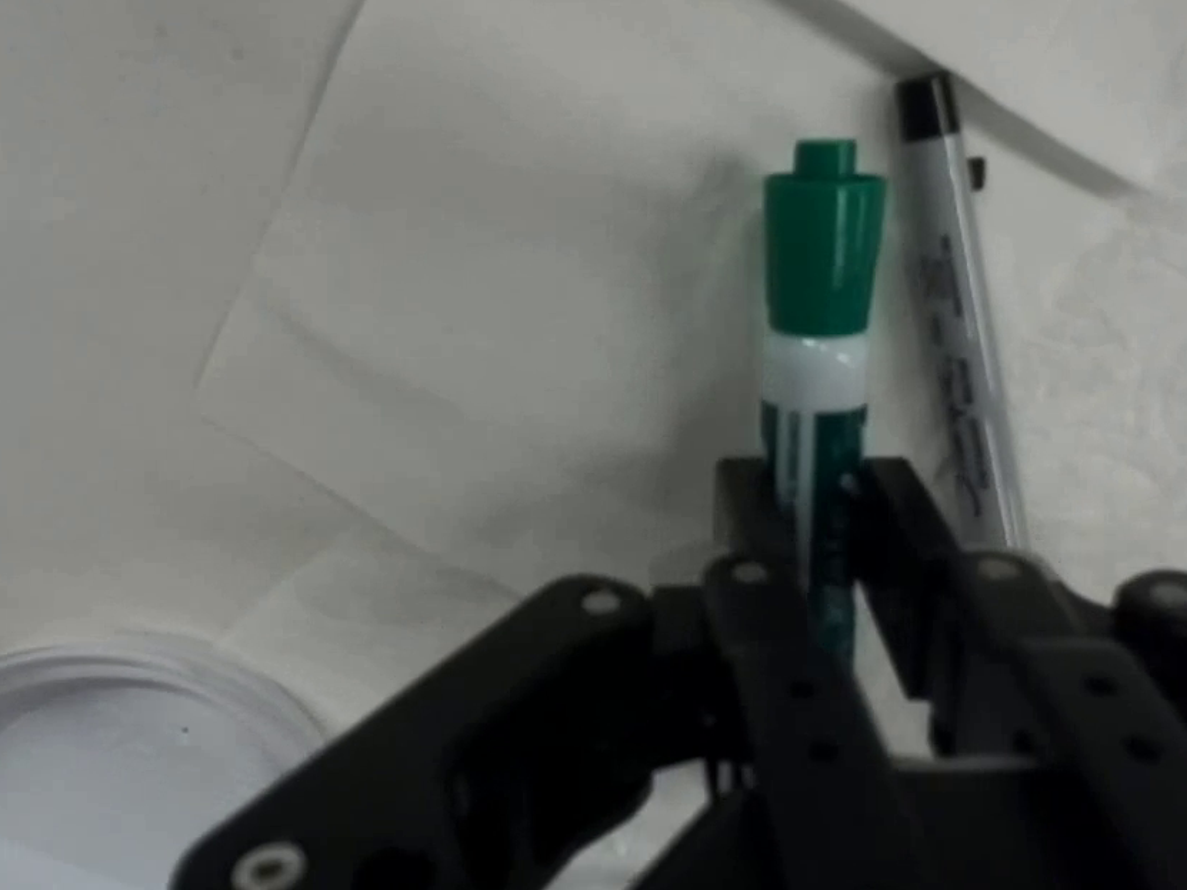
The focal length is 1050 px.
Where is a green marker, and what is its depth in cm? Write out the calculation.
Position in the image: (824, 200)
Endpoints: (761, 393), (865, 401)
Apparent span = √((865 - 761)² + (401 - 393)²) = 104 px
Real span ≈ 1.6 cm
Distance from the camera = focal length × real span / apparent span = 1050 × 1.6 / 104 = 16.2 cm
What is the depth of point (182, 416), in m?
0.194
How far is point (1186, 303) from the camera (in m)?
0.178
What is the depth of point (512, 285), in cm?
18.4
